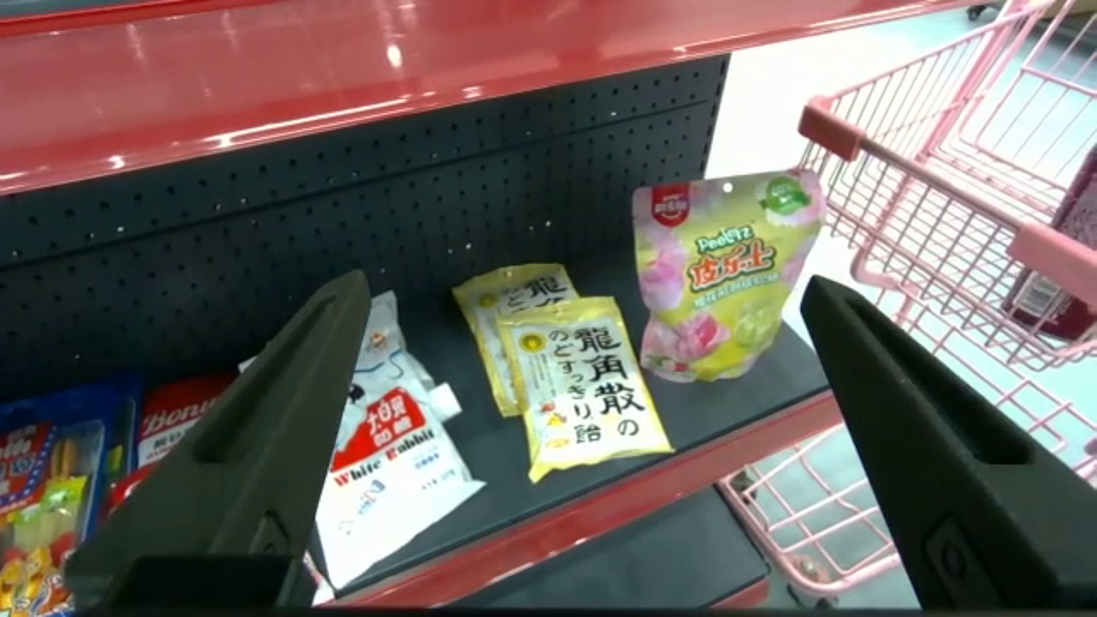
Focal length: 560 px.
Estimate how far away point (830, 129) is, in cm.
51.2
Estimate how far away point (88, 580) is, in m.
0.063
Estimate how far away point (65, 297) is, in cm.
47.9
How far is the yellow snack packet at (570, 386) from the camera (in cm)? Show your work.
True span ≈ 12.0 cm
Edges: (518, 398), (639, 372)
Apparent span = √((639 - 518)² + (398 - 372)²) = 124 px
Depth = focal length · true span / apparent span = 560 · 12.0 / 124 = 54.2 cm
